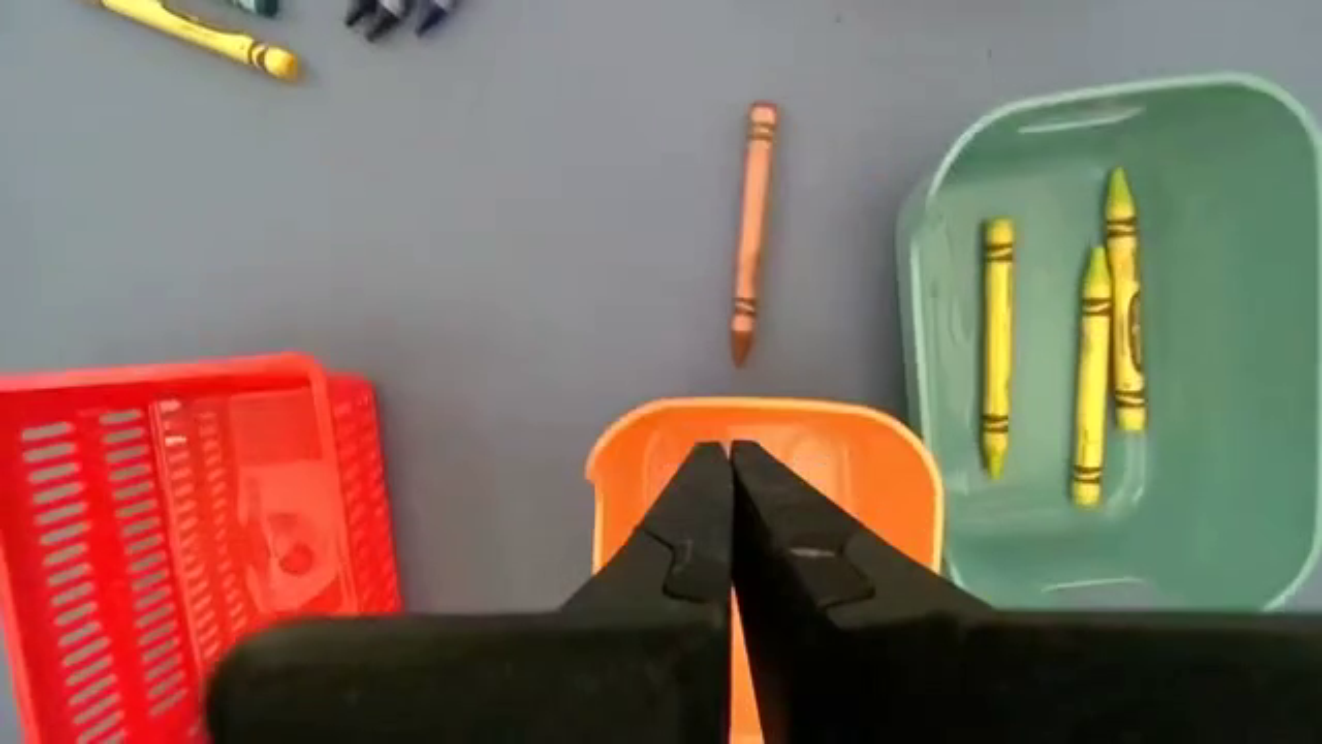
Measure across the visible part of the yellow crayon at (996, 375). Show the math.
Real size ≈ 9.0 cm
Edges: (995, 478), (999, 220)
Size in pixels = √((999 − 995)² + (478 − 220)²) = 258 px
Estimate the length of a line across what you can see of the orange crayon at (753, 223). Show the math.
Real size ≈ 9.1 cm
Edges: (742, 363), (764, 101)
Size in pixels = √((764 − 742)² + (363 − 101)²) = 263 px
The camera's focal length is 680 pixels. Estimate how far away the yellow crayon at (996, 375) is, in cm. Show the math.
Distance = focal length × real size / size in pixels = 680 × 9.0 / 258 = 23.7 cm
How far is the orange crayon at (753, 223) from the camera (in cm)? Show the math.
Distance = focal length × real size / size in pixels = 680 × 9.1 / 263 = 23.5 cm
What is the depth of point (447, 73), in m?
0.237
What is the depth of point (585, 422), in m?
0.250
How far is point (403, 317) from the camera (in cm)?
24.8
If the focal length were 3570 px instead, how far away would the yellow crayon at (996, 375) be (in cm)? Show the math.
Distance = focal length × real size / size in pixels = 3570 × 9.0 / 258 = 124.5 cm
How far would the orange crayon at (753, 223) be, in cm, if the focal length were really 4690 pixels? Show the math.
Distance = focal length × real size / size in pixels = 4690 × 9.1 / 263 = 162.3 cm
